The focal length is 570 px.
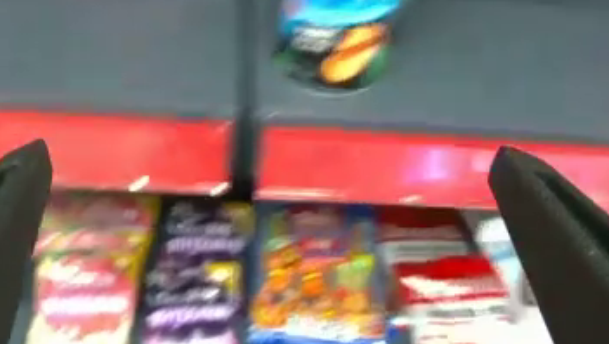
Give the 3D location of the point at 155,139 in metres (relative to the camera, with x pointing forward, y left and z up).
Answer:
(0.295, 0.079, 0.017)

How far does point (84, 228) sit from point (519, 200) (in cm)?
65.5

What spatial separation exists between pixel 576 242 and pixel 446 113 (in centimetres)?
23.6

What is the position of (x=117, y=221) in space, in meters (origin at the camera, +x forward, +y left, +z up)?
(0.709, 0.242, -0.064)

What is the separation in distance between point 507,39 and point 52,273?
1.711ft

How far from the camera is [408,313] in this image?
2.275ft

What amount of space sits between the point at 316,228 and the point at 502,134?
16.90 inches

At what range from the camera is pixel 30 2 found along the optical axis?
1.163ft

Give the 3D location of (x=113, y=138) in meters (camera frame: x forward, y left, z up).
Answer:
(0.292, 0.101, 0.018)

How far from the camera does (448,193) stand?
0.326 m

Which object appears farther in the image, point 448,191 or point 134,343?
point 134,343

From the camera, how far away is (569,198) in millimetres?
110

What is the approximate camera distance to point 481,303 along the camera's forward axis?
27.54 inches

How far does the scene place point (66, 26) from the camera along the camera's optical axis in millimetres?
339

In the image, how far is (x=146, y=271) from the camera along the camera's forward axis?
2.215ft

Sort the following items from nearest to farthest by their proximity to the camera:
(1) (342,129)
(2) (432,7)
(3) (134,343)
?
(1) (342,129) → (2) (432,7) → (3) (134,343)

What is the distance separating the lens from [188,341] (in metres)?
0.624

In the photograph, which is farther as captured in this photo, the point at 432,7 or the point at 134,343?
the point at 134,343

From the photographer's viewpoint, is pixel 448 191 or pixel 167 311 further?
pixel 167 311

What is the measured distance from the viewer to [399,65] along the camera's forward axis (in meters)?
0.356

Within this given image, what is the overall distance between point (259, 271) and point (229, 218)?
0.307 ft

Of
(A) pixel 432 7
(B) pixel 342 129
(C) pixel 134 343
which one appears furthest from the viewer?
(C) pixel 134 343

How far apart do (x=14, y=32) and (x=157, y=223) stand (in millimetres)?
417
